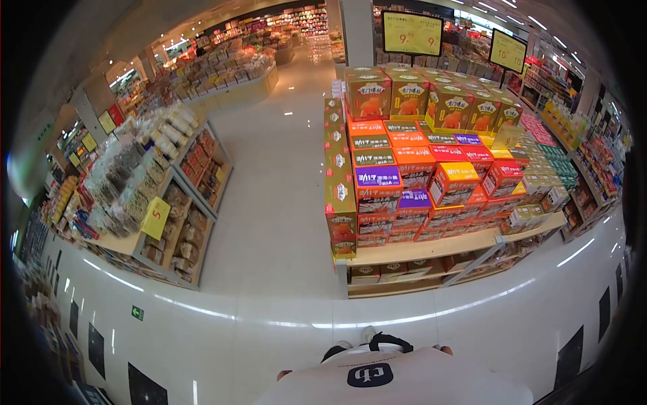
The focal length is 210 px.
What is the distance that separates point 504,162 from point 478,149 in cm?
11.6

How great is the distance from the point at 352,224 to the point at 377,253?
0.868 ft

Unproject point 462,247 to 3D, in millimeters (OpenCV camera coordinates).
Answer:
(611, 206, 746)

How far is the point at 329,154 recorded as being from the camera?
680 millimetres

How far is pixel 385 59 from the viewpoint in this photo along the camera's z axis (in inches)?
124.30

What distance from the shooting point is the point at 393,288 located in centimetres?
124.5

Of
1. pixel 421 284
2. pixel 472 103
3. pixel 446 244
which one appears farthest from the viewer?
pixel 421 284

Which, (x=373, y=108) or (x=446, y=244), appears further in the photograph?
(x=446, y=244)

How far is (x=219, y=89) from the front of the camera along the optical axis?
338.3 centimetres

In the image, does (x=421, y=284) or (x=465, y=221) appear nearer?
(x=465, y=221)

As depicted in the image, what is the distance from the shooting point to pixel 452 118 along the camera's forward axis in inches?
21.64

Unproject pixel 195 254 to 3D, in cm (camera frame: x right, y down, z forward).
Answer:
(-120.5, 50.5, 163.1)

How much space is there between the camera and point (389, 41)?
0.679 m

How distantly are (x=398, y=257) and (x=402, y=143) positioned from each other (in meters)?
0.430

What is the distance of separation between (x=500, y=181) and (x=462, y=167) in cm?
17.3

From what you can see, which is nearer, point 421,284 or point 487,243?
point 487,243

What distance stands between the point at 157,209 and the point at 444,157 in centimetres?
173.1

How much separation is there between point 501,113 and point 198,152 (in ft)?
7.302

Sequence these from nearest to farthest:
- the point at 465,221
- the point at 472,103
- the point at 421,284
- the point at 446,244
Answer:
the point at 472,103 → the point at 465,221 → the point at 446,244 → the point at 421,284

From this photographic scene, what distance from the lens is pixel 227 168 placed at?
2372mm

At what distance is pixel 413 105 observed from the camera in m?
0.616

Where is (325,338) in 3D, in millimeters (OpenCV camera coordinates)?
(13, 1004, 1264)

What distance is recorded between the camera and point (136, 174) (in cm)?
104.2
